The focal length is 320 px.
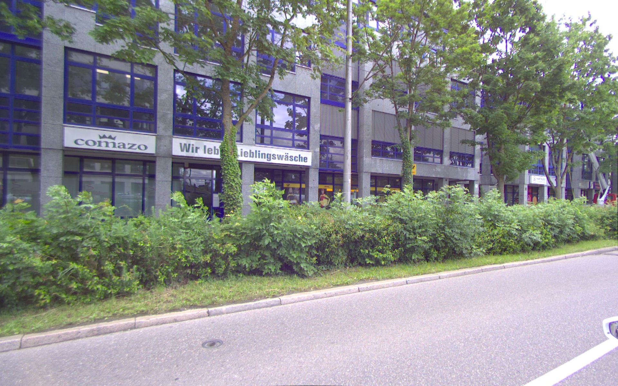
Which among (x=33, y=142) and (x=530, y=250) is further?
(x=33, y=142)

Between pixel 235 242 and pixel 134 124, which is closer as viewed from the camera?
pixel 235 242

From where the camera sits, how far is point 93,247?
4.20m

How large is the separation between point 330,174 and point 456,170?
10097mm

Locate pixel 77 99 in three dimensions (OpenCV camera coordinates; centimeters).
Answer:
(-893, -352, 1211)

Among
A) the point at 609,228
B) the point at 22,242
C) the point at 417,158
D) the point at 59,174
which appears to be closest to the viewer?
the point at 22,242

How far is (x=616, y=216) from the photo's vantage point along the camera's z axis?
12871mm

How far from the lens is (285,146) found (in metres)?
16.4

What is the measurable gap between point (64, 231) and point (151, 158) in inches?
494

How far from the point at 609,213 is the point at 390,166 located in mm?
10509

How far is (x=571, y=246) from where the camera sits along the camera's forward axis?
1023cm

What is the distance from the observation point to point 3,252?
374cm

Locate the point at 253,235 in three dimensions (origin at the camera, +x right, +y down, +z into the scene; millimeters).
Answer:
(-1041, 700, 5715)

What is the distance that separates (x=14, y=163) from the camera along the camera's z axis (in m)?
13.3

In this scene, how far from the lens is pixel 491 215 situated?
961cm

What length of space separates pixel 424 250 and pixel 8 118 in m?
14.7

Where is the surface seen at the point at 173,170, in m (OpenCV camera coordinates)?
(-7.17, -1.25, 16.44)

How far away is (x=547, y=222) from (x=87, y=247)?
1229 cm

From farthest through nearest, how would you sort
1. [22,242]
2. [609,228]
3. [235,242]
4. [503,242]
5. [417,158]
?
[417,158] → [609,228] → [503,242] → [235,242] → [22,242]

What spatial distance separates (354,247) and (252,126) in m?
10.4

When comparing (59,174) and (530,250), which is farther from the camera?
(59,174)

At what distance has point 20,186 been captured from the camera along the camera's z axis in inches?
521

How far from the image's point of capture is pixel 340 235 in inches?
257
